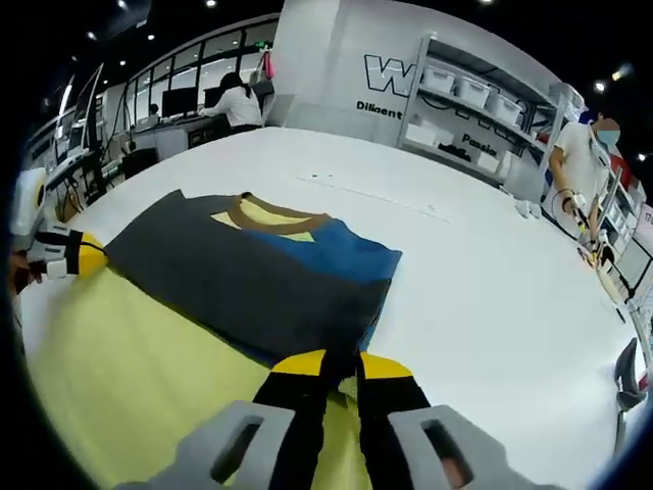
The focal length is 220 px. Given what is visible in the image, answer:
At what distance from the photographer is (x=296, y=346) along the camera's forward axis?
0.13 meters

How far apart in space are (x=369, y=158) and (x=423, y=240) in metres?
0.39

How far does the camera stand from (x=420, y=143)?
1631 millimetres

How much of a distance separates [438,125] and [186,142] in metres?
2.62

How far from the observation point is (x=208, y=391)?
9.9cm

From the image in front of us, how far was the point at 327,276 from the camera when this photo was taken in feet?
0.63

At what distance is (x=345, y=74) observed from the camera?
183.7 cm

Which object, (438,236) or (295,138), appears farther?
(295,138)

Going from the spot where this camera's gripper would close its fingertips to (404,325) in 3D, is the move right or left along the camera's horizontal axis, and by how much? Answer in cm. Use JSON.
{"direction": "right", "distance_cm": 4.5}

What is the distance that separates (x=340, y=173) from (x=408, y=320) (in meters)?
0.35

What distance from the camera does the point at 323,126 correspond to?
932 mm

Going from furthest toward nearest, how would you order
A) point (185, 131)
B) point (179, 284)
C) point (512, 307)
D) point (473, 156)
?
point (473, 156)
point (185, 131)
point (512, 307)
point (179, 284)

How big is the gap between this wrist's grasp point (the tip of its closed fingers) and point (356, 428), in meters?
0.06

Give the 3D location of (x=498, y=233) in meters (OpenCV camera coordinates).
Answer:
(0.339, -0.046, 0.364)

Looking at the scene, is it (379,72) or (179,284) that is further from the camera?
(379,72)

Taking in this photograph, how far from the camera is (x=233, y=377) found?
0.367 feet

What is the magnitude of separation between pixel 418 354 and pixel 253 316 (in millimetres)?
130

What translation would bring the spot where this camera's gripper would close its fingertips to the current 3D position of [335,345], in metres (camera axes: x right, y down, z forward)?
(-0.013, 0.003, 0.004)

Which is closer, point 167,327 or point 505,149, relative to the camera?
point 167,327

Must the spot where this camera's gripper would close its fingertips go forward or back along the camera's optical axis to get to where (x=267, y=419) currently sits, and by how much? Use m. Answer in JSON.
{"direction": "back", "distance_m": 0.076}

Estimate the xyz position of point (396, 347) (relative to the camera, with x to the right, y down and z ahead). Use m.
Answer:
(0.045, 0.072, 0.152)

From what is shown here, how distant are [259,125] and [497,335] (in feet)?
7.29

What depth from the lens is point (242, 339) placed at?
130 millimetres

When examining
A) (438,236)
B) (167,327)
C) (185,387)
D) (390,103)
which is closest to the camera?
(185,387)

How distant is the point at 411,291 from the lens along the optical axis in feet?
0.66

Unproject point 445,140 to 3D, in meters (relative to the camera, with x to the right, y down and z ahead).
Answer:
(1.083, -1.160, 1.764)

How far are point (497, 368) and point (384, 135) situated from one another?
2.59 metres
